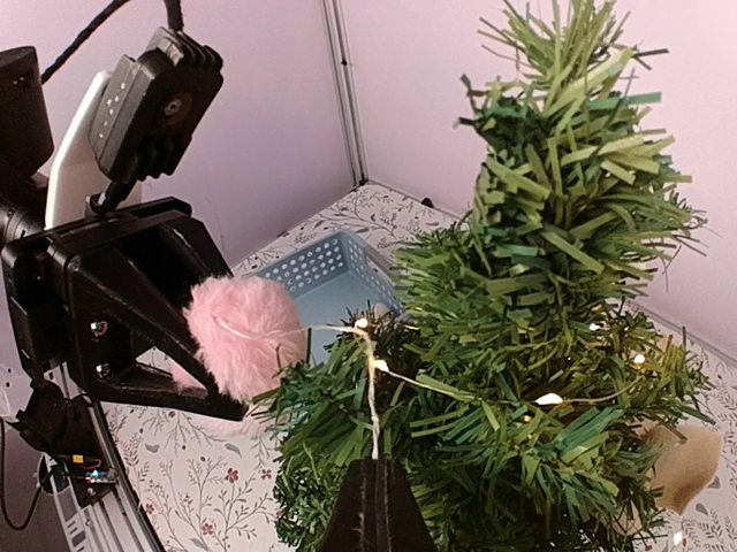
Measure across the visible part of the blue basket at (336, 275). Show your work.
Actual size ≈ 13.3 cm
Edges: (314, 241), (338, 324)
Apparent size = sqrt((338 - 314)^2 + (324 - 241)^2) = 86 px
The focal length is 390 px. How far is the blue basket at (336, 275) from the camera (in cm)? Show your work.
Distance = focal length * actual size / apparent size = 390 * 13.3 / 86 = 60.3 cm
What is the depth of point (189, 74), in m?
0.107
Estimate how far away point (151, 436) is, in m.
0.468
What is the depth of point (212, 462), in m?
0.437
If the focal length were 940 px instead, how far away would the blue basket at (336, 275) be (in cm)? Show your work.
Distance = focal length * actual size / apparent size = 940 * 13.3 / 86 = 145.4 cm
